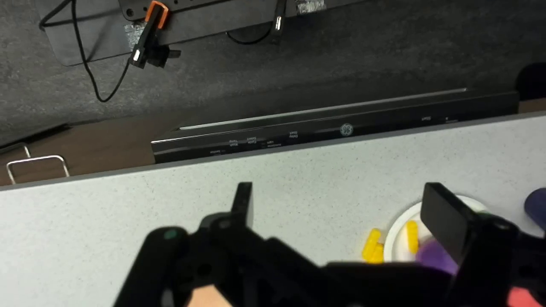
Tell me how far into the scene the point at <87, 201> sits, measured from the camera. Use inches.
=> Maybe 18.4 inches.
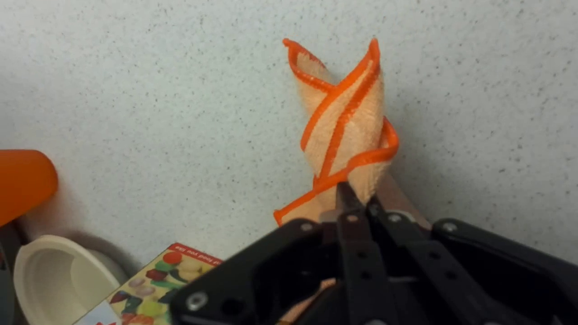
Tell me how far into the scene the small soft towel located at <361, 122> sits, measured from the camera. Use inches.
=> Maybe 6.1 inches.
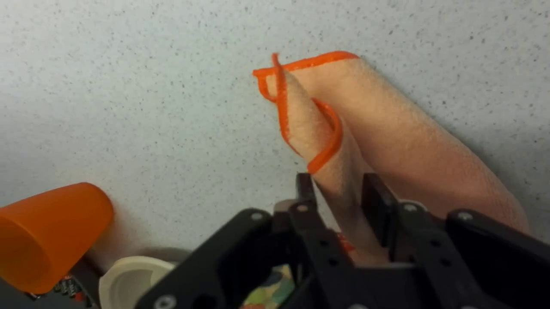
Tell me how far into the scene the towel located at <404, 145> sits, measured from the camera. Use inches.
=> Maybe 7.3 inches.
